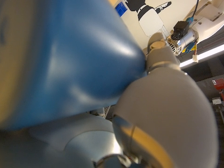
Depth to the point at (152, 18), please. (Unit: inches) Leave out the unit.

140.6

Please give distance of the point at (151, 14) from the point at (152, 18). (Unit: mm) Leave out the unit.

107

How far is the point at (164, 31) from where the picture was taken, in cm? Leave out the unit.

365.4

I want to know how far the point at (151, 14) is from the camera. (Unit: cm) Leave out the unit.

353.5

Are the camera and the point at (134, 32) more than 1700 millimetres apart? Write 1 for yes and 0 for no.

1

